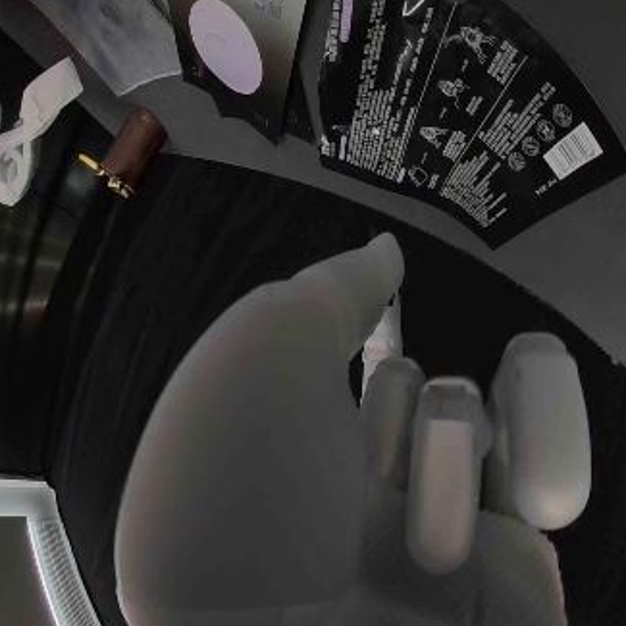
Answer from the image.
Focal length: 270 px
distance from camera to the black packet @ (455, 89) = 11.8 centimeters
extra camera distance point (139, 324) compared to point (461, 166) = 80.0 centimeters
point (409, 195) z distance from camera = 19.9 centimeters
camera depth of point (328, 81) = 13.4 centimeters
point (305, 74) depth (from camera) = 17.7 centimeters
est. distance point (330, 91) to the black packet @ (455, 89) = 7.2 centimeters
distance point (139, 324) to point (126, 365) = 14.7 centimeters
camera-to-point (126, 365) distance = 93.1 centimeters
